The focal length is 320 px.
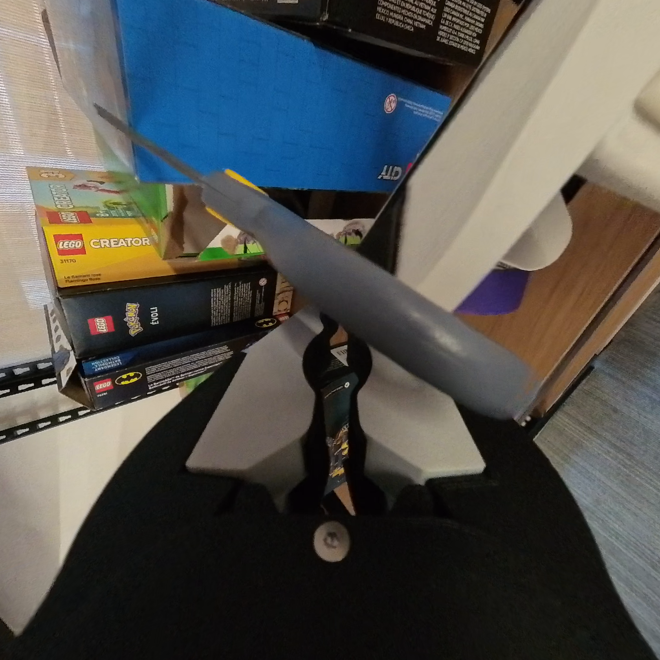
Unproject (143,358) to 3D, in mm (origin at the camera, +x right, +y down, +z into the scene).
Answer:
(-208, 31, 367)

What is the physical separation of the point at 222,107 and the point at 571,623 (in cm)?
20.6

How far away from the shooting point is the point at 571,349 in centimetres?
22.1

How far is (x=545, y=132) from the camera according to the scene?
0.129ft

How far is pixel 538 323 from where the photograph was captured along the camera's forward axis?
0.227 m

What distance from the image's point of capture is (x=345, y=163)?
218 mm

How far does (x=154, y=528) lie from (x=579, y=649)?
65 millimetres

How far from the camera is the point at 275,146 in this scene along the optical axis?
0.598ft

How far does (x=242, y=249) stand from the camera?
0.768 feet

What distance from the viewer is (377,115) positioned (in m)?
0.208

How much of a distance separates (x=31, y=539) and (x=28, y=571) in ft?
0.417

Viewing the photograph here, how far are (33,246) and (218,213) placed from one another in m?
0.605

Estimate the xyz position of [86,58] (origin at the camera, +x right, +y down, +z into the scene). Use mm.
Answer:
(-126, -142, 165)

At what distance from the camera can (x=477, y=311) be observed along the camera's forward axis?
13.7 cm

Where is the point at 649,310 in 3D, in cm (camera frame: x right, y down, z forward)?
(106.8, -6.9, 100.8)

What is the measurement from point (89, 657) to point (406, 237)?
71 millimetres

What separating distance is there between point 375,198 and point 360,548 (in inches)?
12.65

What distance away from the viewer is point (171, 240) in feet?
0.905
